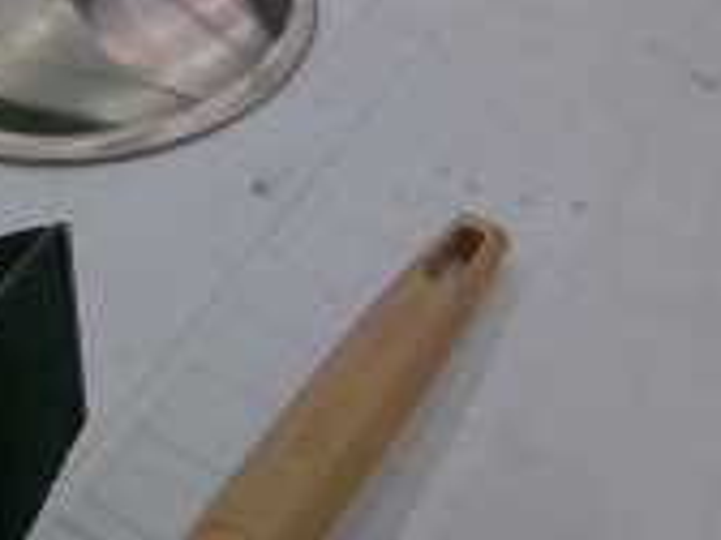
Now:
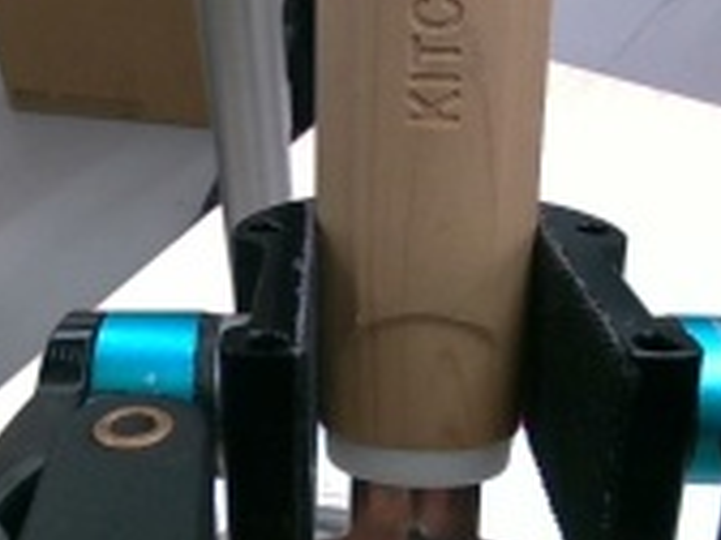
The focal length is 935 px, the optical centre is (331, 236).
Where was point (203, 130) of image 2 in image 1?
out of view
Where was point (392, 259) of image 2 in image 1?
moved
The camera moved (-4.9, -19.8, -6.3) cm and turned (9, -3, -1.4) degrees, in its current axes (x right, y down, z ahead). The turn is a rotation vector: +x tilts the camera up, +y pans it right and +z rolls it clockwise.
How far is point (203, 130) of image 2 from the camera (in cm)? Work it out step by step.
Match in image 1: out of view, so can't triangulate
Estimated depth ≈ 184.7 cm
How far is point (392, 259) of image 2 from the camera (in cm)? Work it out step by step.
Match in image 1: it moved, so can't triangulate
Estimated depth ≈ 8.2 cm
